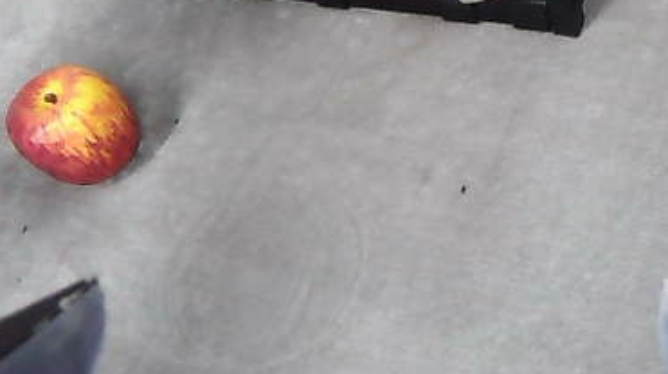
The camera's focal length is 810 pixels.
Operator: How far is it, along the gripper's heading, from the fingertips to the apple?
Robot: approximately 0.351 m
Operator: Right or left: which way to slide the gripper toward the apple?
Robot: left
